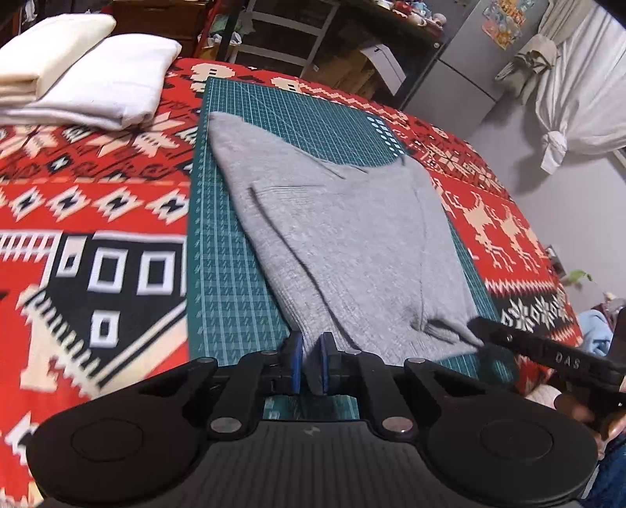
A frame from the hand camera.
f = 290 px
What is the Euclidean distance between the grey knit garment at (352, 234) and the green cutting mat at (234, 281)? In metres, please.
0.100
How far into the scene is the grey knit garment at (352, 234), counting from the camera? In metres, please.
0.228
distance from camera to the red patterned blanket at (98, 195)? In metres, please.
0.175
